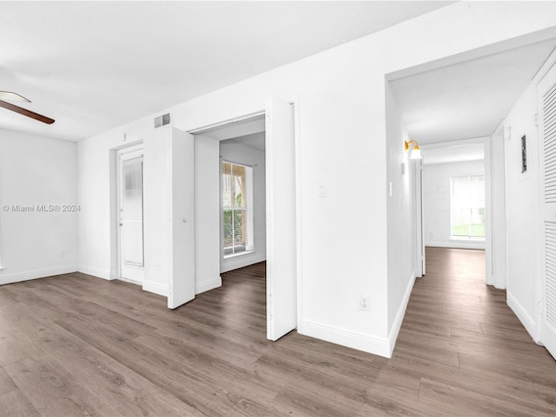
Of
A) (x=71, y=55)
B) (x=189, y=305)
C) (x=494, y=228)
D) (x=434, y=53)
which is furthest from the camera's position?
(x=494, y=228)

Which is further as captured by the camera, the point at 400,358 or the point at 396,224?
the point at 396,224

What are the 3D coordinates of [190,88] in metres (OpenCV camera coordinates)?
(-1.03, -1.41, 3.13)

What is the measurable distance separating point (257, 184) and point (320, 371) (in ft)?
14.5

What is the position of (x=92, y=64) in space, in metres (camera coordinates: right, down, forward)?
(-1.82, -1.41, 2.57)

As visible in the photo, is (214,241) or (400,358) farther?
(214,241)

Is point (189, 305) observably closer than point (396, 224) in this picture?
No

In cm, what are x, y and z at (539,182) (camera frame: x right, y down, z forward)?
(214, -21, 229)

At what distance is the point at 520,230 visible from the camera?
9.41ft

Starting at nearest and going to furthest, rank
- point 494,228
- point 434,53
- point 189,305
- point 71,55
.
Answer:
point 434,53, point 71,55, point 189,305, point 494,228

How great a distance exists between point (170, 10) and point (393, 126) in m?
2.08

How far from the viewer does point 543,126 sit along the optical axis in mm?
2236

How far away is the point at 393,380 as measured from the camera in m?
1.85

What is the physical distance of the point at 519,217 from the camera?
288 cm

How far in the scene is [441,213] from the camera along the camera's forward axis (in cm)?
891

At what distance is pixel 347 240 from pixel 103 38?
2.64 metres

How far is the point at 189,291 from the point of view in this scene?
135 inches

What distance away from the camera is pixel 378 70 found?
218 cm

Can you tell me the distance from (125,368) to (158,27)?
8.58 ft

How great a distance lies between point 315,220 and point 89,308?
2.96m

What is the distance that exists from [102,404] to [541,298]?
3.35 meters

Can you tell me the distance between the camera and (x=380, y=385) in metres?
1.80

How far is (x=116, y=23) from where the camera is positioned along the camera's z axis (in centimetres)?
200
